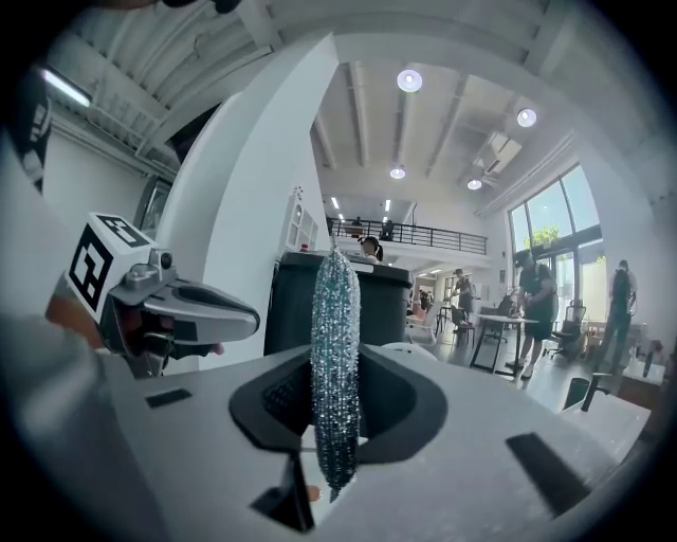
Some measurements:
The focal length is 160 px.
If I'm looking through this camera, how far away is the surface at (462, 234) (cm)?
approximately 588.1 cm

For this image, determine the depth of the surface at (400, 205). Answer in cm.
approximately 638.9 cm

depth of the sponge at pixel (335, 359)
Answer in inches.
approximately 2.7 in

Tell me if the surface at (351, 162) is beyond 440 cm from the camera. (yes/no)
yes

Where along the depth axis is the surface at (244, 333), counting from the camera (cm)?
approximately 11.3 cm

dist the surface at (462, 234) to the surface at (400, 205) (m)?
approximately 3.055 m

